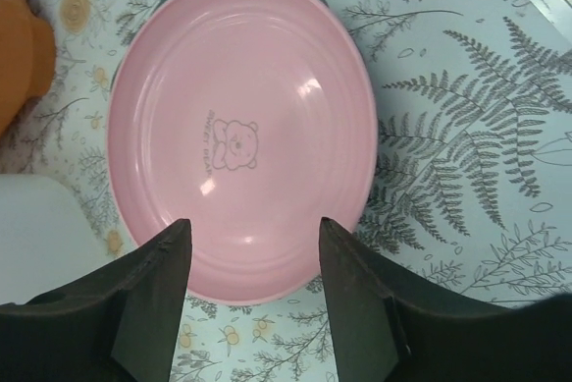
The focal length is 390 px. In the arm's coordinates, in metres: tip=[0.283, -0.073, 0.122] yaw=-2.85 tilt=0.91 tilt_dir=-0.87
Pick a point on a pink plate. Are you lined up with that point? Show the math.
Pink plate: at (241, 127)
Spot straight below the gripper: (322, 203)
Offset right in the picture ≈ -0.056 m
Offset up in the picture ≈ 0.045 m
Picture right, in the arm's axes = (cos(yaw), sin(yaw)) = (cos(-2.85), sin(-2.85)) = (-0.958, -0.287)
Picture up, in the arm's axes = (-sin(yaw), cos(yaw)) = (0.287, -0.958)
Move = offset right × picture right + offset up × picture up = -0.056 × (-0.958, -0.287) + 0.045 × (0.287, -0.958) = (0.067, -0.027) m
Target = tip + move = (0.283, -0.073) + (0.067, -0.027) = (0.350, -0.100) m
Length of the move = √(0.067² + (-0.027)²) = 0.072 m
Lined up (within 0.02 m)? 0.072 ≥ 0.02, so no
